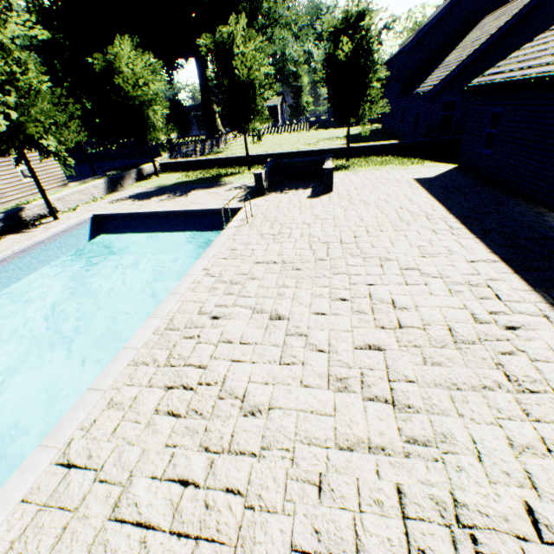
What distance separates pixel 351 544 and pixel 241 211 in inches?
399

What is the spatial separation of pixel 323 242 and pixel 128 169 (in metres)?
25.5

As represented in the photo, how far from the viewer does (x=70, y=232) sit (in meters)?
12.0

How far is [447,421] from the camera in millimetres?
3291

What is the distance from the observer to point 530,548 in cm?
233

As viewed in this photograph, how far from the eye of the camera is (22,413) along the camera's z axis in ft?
20.4

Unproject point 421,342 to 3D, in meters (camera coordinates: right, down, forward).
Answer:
(2.29, 1.03, 4.38)

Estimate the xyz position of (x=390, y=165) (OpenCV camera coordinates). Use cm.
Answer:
(656, -641, 1597)

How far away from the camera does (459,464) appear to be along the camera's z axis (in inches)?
114

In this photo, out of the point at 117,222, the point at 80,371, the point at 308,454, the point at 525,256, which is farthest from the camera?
the point at 117,222

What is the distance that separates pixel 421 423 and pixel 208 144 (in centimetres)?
3355

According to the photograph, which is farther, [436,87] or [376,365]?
[436,87]

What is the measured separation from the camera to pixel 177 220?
1254 cm

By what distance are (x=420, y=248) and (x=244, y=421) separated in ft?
19.5

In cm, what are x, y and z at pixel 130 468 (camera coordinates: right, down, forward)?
(-169, 221, 319)

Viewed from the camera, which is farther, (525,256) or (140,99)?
(140,99)

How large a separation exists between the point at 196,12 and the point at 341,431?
151 ft

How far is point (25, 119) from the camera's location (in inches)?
427

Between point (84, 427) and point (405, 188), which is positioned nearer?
point (84, 427)

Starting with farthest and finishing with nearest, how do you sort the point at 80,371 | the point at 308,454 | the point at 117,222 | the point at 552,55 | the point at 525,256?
the point at 117,222 > the point at 552,55 > the point at 80,371 > the point at 525,256 > the point at 308,454

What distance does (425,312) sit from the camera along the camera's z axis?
4953mm

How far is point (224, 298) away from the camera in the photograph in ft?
19.6

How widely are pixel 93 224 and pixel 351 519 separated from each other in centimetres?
1492
